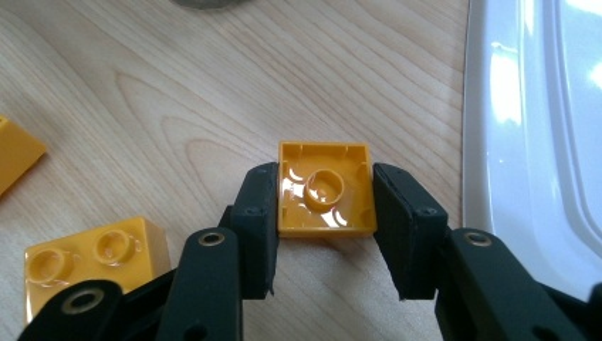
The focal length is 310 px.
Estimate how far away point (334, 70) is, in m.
0.140
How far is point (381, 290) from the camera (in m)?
0.103
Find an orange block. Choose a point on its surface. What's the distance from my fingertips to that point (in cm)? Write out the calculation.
Where the fingertips would meet: at (324, 193), depth ≈ 11.2 cm
Orange block: at (324, 191), depth ≈ 9.3 cm
Ahead = object depth - fingertip depth = 9.3 - 11.2 = -1.9 cm
Right of the fingertips ≈ -0.2 cm
Down from the fingertips ≈ -0.2 cm
Straight-line distance = sqrt(ahead^2 + right^2 + down^2) = sqrt((-1.9)^2 + (-0.2)^2 + (-0.2)^2) = 1.9 cm
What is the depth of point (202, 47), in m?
0.139
